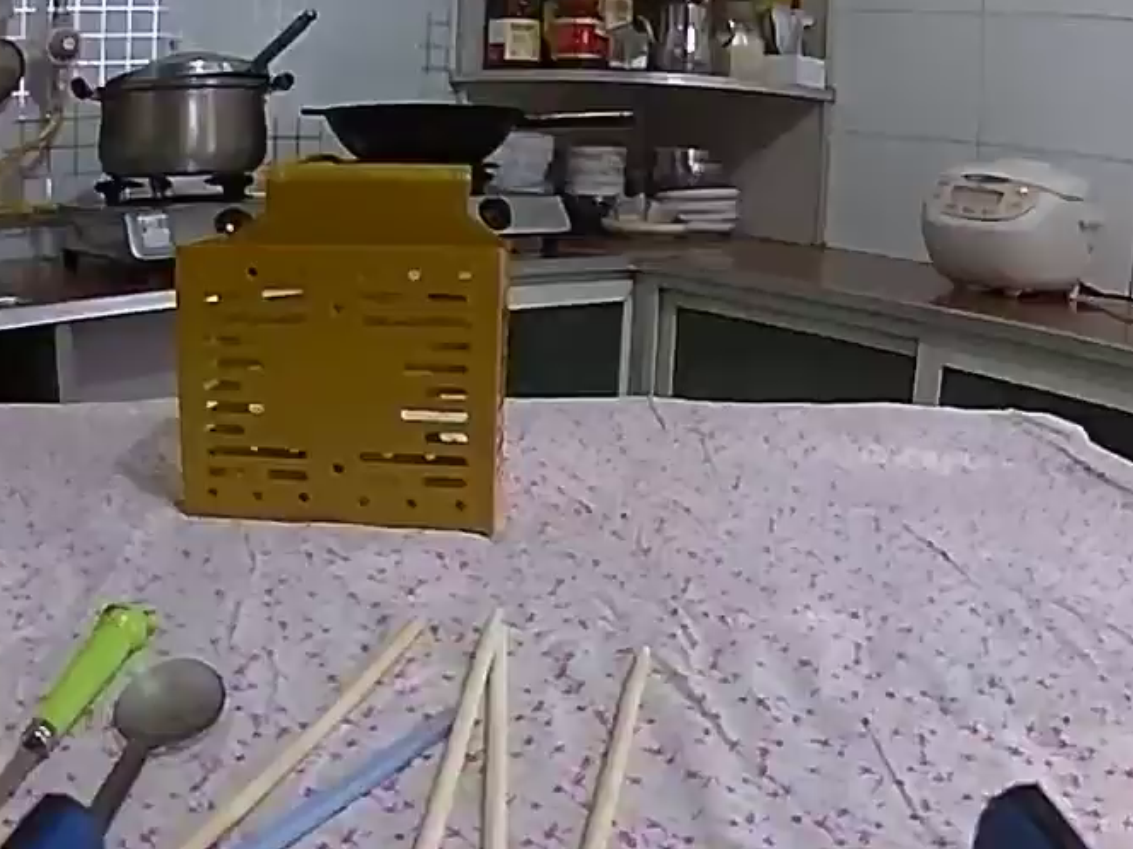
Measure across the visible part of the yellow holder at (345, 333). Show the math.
Real size ~ 15.2 cm
Edges: (178, 337), (504, 351)
Size in pixels = sqrt((504 - 178)**2 + (351 - 337)**2) = 326 px
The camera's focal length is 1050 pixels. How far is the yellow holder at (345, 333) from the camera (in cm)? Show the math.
Depth = focal length * real size / size in pixels = 1050 * 15.2 / 326 = 49.0 cm
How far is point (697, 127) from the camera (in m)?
2.163
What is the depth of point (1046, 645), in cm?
38.0
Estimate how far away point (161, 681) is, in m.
0.316
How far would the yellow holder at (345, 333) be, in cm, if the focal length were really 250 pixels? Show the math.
Depth = focal length * real size / size in pixels = 250 * 15.2 / 326 = 11.7 cm
